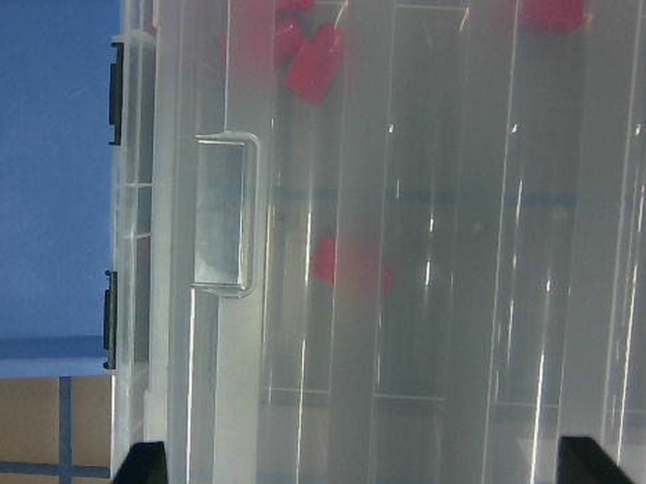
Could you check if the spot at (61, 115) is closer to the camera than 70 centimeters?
Yes
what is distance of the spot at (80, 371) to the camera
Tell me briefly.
It's about 50.5 centimeters away.
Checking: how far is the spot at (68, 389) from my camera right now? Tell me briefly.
Estimated at 52.3 centimeters.
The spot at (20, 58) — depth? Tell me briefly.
Estimated at 49.0 centimeters.
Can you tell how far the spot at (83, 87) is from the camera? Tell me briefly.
About 49.2 centimeters.
